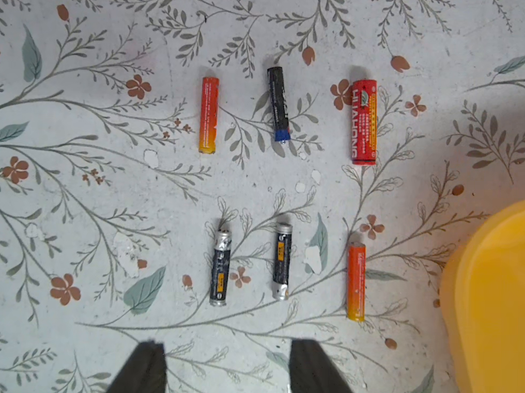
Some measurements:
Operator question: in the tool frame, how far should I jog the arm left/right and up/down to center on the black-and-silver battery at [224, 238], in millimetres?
left 8 millimetres, down 52 millimetres

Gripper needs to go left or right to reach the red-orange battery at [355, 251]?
right

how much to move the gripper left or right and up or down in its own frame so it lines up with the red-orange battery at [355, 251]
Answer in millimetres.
right 72 millimetres, down 59 millimetres

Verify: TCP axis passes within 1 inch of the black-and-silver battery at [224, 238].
no

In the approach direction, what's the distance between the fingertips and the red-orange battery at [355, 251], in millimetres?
about 107 millimetres

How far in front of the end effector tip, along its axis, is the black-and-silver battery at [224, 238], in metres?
about 0.111 metres

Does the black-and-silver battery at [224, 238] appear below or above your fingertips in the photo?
above

